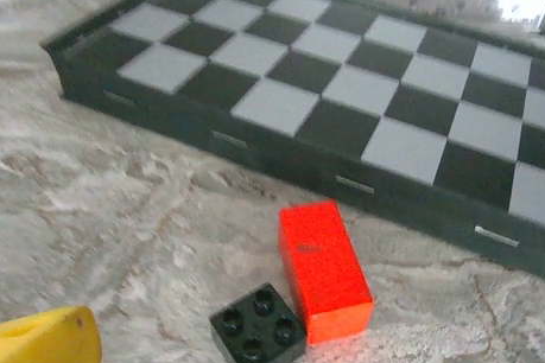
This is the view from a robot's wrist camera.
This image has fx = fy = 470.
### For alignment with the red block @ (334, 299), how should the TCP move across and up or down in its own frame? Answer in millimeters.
4 right, 72 down

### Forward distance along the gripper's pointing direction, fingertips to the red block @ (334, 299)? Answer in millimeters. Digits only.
85

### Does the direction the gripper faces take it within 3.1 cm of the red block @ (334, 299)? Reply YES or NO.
NO.

